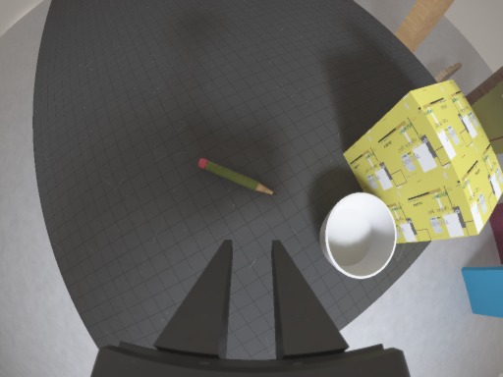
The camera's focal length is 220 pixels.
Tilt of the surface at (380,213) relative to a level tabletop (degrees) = 79 degrees
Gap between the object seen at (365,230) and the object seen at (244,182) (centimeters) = 5.4 centimetres
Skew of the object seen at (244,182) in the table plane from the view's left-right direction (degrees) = 23 degrees
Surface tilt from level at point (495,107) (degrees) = 50 degrees
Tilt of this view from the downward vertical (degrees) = 15 degrees
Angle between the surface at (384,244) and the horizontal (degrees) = 78 degrees
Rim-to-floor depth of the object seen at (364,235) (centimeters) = 3.4 centimetres
